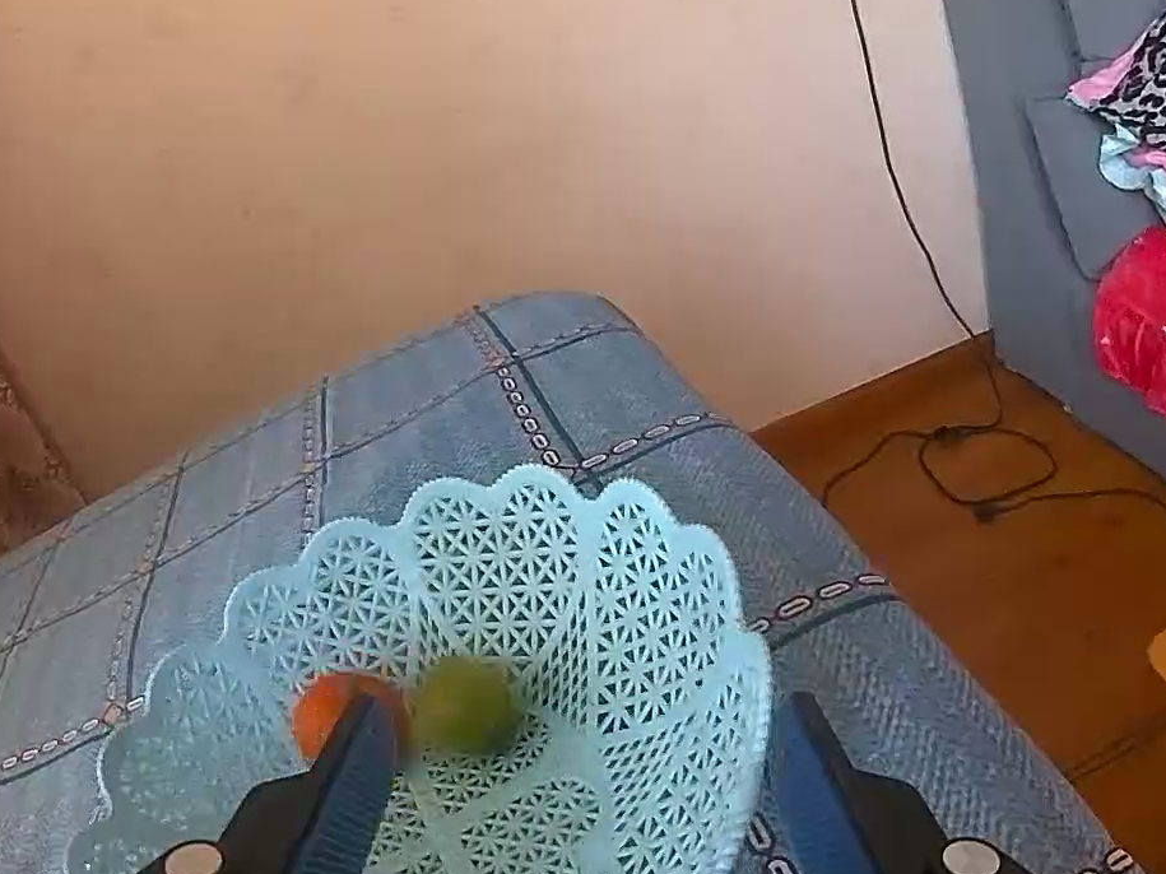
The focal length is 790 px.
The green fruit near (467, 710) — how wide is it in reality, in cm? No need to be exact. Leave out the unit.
3
